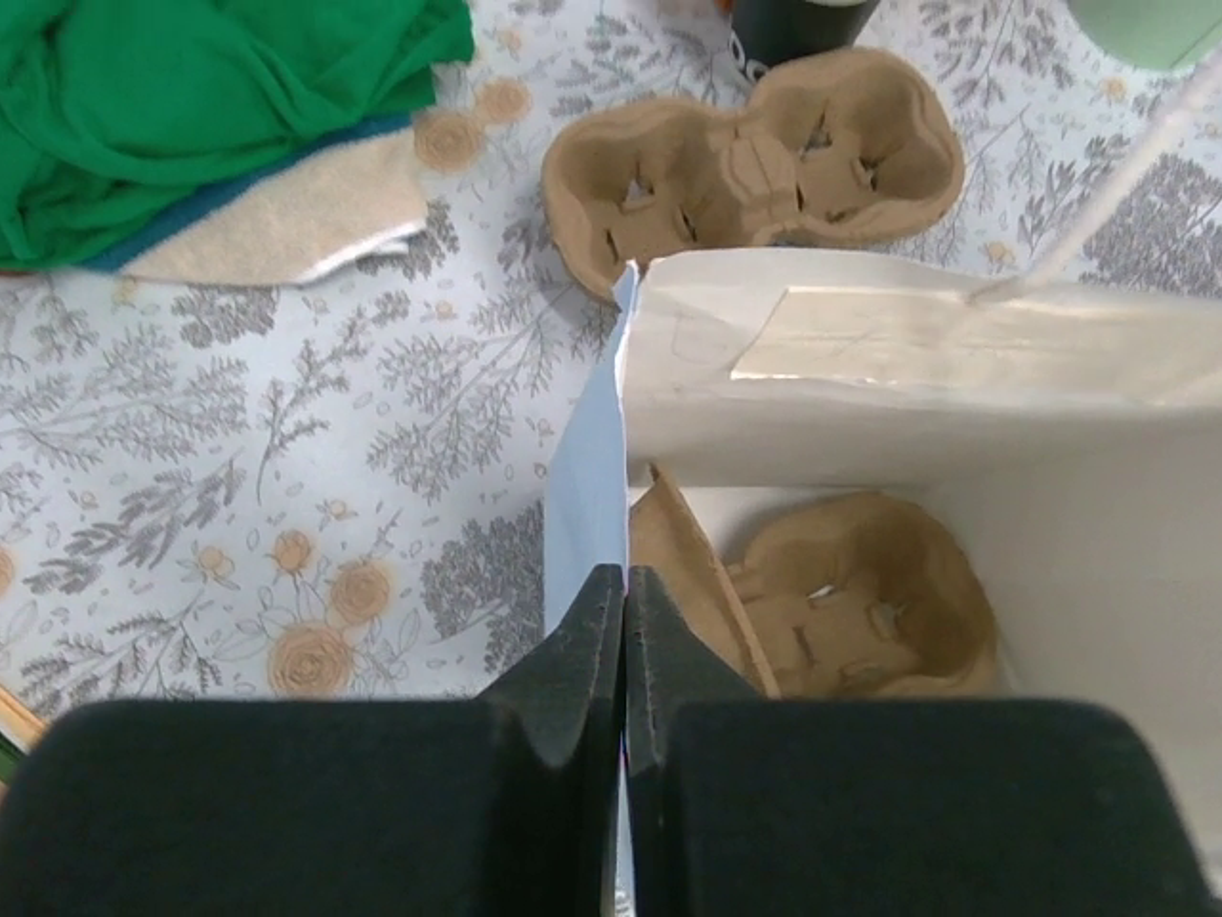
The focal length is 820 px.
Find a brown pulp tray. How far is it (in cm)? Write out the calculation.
Position in the image: (825, 167)
Opposite edges: (549, 211), (950, 127)
Span in the image = sqrt((950 - 549)^2 + (211 - 127)^2) = 410 px
Physical span ≈ 21.5 cm
Distance = focal length * physical span / span in the image = 820 * 21.5 / 410 = 43.0 cm
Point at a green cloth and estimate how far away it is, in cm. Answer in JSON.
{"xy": [39, 115], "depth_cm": 34.1}
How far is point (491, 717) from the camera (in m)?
0.036
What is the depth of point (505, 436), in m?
0.425
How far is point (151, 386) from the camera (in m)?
0.413
